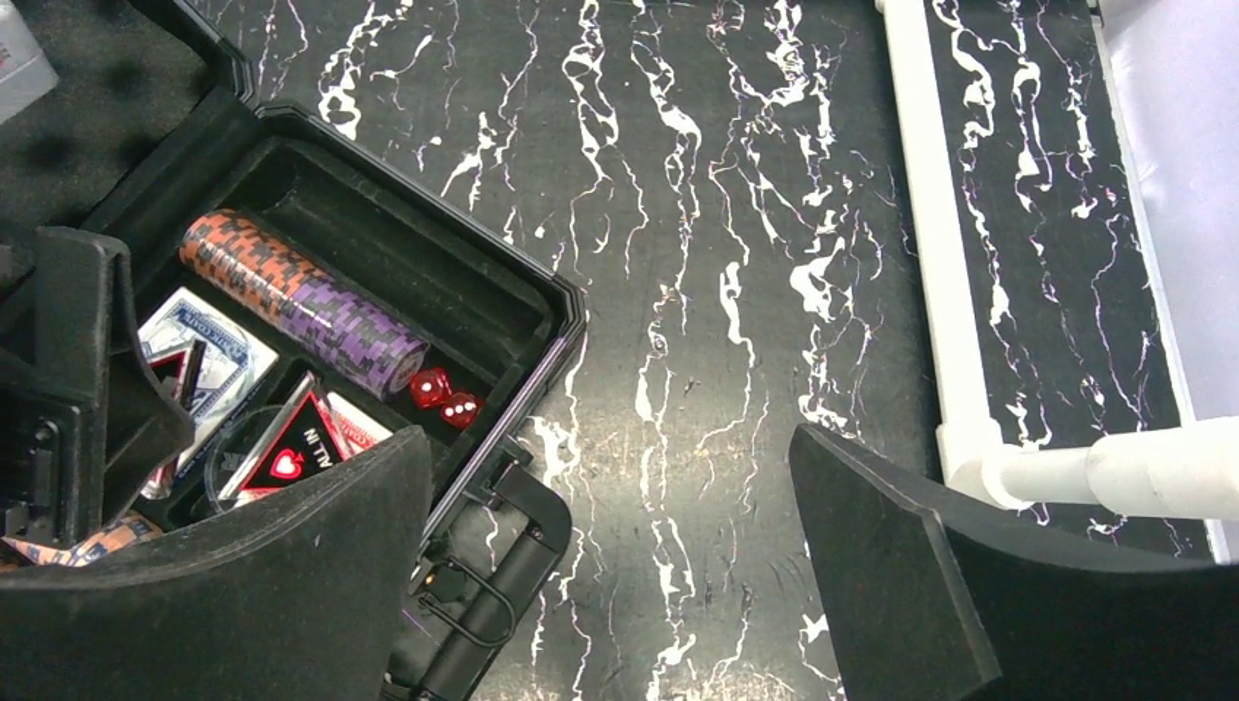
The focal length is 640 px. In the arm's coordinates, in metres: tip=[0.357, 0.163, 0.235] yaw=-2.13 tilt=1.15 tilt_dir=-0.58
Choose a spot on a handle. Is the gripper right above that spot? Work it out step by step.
Handle: at (531, 561)
Spot straight below the gripper: (592, 494)
Offset right in the image: about -0.032 m
Offset up in the image: about -0.035 m
Image right, in the arm's axes = (cos(yaw), sin(yaw)) = (cos(-2.13), sin(-2.13)) = (-0.531, -0.848)
Image up, in the arm's axes = (-sin(yaw), cos(yaw)) = (0.848, -0.531)
Move = offset right * image right + offset up * image up = -0.032 * (-0.531, -0.848) + (-0.035) * (0.848, -0.531) = (-0.013, 0.046) m
Goal = tip + move = (0.357, 0.163) + (-0.013, 0.046) = (0.344, 0.209) m
Distance to move = sqrt((-0.013)^2 + 0.046^2) = 0.048 m
Lined up (within 0.02 m)? 0.048 >= 0.02, so no
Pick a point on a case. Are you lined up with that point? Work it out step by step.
Case: at (161, 135)
Spot straight below the gripper: (592, 494)
Offset right in the image: about -0.229 m
Offset up in the image: about 0.181 m
Image right, in the arm's axes = (cos(yaw), sin(yaw)) = (cos(-2.13), sin(-2.13)) = (-0.531, -0.848)
Image up, in the arm's axes = (-sin(yaw), cos(yaw)) = (0.848, -0.531)
Move = offset right * image right + offset up * image up = -0.229 * (-0.531, -0.848) + 0.181 * (0.848, -0.531) = (0.275, 0.098) m
Goal = tip + move = (0.357, 0.163) + (0.275, 0.098) = (0.632, 0.261) m
Distance to move = sqrt(0.275^2 + 0.098^2) = 0.292 m
Lined up (within 0.02 m)? 0.292 >= 0.02, so no
